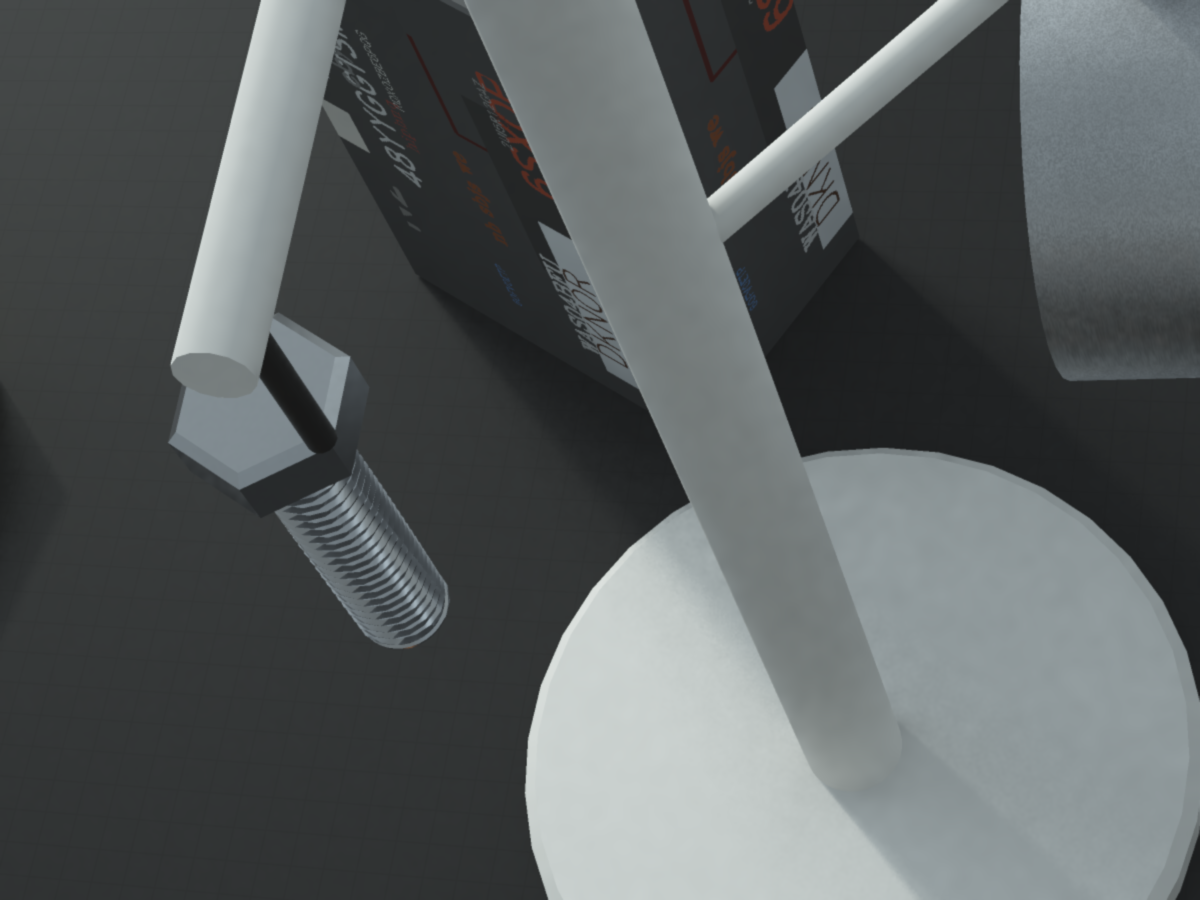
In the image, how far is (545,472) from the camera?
0.675 m

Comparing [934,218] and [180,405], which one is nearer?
[180,405]

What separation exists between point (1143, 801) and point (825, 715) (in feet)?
0.246

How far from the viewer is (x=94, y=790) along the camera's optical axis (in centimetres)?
66.3

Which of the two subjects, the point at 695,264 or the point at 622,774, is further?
the point at 622,774

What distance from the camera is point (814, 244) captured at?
0.667m

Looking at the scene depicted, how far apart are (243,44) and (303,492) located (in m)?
0.481

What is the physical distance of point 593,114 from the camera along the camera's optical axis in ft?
1.249

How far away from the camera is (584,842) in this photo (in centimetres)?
61.3

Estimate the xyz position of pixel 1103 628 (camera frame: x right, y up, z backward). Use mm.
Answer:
(110, -39, -608)

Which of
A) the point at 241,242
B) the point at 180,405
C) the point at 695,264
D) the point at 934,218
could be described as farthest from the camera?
the point at 934,218

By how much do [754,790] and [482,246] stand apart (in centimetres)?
14.4

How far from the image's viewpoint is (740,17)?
1.925 feet

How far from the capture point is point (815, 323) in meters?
0.677

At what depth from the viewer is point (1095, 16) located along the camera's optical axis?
1.456 feet

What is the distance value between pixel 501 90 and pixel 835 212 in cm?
13.3

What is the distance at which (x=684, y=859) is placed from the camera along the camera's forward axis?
1.986 ft

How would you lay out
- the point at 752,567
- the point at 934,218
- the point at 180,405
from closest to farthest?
the point at 180,405 < the point at 752,567 < the point at 934,218

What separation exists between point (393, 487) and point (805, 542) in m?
0.199

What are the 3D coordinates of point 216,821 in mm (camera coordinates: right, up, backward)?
(-90, -87, -652)

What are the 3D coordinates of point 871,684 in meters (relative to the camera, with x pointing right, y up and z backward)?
(0.056, -0.048, -0.569)

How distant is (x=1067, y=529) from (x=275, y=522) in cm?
19.6

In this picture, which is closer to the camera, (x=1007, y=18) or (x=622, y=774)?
(x=622, y=774)
